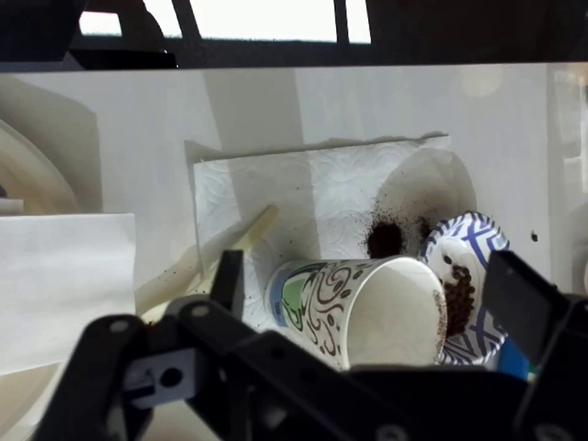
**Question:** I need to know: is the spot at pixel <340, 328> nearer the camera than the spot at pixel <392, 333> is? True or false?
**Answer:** true

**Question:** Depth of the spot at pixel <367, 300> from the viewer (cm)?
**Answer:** 33.4 cm

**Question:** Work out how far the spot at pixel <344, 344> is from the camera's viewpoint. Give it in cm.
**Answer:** 24.9 cm

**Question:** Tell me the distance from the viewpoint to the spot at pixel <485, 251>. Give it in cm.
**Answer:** 45.8 cm

